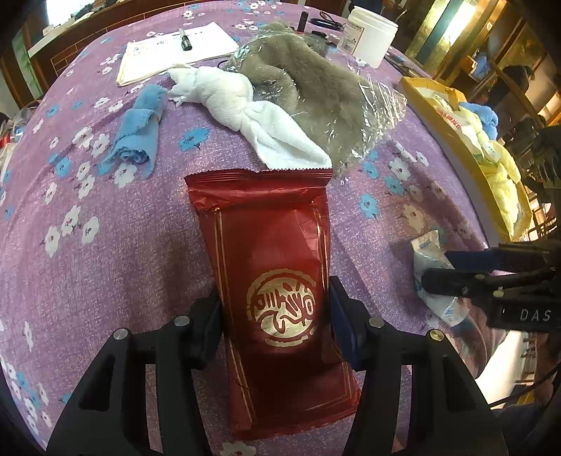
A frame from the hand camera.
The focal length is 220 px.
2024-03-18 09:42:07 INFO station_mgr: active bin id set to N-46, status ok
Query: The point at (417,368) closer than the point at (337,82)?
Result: yes
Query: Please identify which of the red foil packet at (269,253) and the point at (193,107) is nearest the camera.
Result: the red foil packet at (269,253)
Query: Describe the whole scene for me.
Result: A table is covered with a purple cloth patterned with white and blue flowers. On it are a shiny red packet, a knotted white cloth, a blue cloth, a greyish-brown fuzzy item with clear plastic, a pad of paper and a white tub. Black robot grippers reach in from the bottom and the right, and a yellow box of items sits along the right side of the table.
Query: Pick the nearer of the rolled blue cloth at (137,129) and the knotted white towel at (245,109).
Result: the rolled blue cloth
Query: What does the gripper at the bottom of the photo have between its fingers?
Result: It has a shiny dark red packet with gold markings between its fingers.
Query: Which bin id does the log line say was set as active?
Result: The active bin id was set to N-46.
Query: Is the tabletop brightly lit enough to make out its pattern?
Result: Yes, it is clearly lit.
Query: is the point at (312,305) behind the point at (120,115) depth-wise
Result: no
